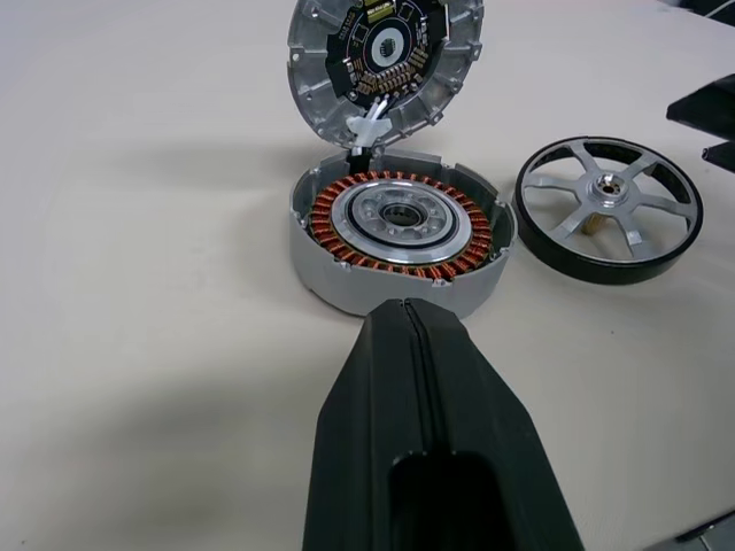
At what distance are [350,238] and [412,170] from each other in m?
0.062

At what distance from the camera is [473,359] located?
0.232 ft

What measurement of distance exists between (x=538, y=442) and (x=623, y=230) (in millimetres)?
175

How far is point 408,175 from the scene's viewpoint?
21.8cm

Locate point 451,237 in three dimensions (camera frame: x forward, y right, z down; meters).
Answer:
(0.186, 0.031, -0.016)

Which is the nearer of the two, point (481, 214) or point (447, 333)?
point (447, 333)

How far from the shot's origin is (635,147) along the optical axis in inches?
8.89

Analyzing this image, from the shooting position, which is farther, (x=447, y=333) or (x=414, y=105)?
(x=414, y=105)

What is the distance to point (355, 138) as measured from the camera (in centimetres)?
20.8

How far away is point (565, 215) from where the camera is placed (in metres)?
0.236

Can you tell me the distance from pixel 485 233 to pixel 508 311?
0.037 metres

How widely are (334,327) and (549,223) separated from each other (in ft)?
0.412

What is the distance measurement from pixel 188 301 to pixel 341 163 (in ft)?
0.302

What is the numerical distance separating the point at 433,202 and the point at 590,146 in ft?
0.318

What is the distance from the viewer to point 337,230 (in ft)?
0.596

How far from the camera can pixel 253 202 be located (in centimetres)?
22.6

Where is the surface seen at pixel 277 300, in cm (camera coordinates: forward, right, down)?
(18.6, -4.0, 1.0)

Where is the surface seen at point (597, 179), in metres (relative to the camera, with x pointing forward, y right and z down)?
(0.216, 0.105, -0.046)

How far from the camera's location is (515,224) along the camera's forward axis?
18.8 centimetres

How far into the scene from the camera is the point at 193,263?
0.634ft

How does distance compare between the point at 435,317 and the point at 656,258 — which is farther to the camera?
the point at 656,258
